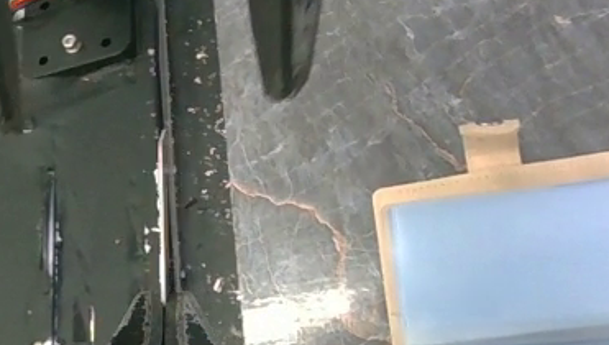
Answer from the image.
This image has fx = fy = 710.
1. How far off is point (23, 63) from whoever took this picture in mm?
399 mm
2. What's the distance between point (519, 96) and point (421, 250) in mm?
89 mm
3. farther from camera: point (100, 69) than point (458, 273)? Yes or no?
yes
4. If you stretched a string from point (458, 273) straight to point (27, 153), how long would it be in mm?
234 mm
